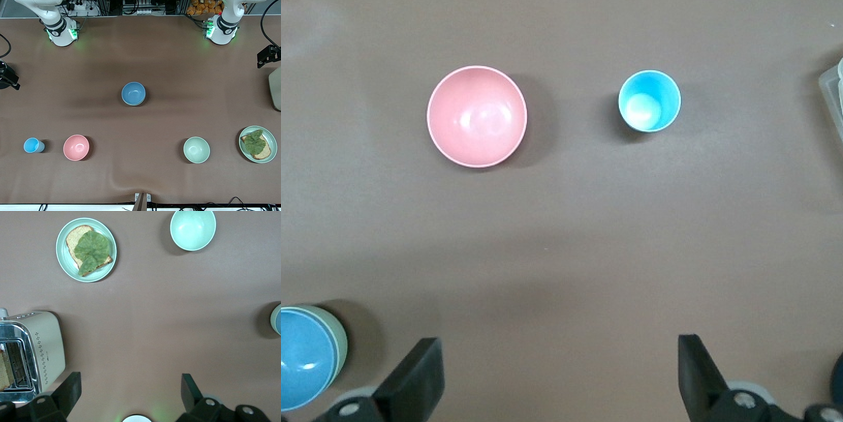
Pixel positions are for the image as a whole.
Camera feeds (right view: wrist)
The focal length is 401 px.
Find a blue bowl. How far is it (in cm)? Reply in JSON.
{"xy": [291, 361], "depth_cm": 57.0}
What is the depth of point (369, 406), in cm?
10.4
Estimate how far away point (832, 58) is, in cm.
55.9
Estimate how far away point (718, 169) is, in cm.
57.2
